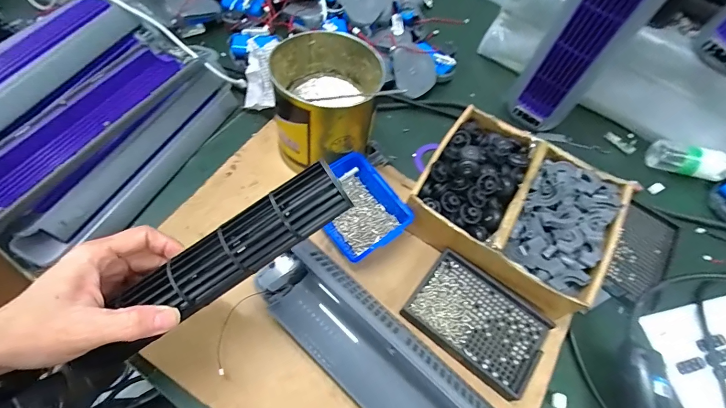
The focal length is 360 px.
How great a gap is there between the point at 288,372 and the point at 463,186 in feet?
0.852

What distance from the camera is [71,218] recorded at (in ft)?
1.155

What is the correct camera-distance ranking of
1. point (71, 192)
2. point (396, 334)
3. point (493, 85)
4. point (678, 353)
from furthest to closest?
point (493, 85), point (678, 353), point (71, 192), point (396, 334)

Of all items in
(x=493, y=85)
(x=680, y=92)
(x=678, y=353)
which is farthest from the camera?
(x=493, y=85)

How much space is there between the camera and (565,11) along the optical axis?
41.3 centimetres

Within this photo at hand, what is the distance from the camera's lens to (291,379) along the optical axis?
345 mm

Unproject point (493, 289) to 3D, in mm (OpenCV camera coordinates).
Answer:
(143, 93, 393)

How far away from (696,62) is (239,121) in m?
0.603

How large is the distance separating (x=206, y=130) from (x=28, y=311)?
0.918 feet

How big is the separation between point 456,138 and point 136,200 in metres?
0.367

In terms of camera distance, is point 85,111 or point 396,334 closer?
point 396,334

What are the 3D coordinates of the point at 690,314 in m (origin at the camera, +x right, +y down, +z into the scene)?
(0.382, 0.128, 0.420)

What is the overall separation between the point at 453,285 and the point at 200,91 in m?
0.377

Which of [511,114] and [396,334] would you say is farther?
[511,114]

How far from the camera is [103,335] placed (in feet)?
0.748

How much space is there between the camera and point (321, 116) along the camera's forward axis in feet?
1.385

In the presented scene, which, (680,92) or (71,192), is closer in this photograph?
(71,192)

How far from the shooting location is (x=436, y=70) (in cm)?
54.0

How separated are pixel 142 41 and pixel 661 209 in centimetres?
69.6

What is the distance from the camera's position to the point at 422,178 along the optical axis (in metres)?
0.388

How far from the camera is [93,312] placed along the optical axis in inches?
9.18

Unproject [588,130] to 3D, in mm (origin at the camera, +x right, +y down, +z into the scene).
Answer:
(353, -115, 564)

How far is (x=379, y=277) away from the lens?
403 mm
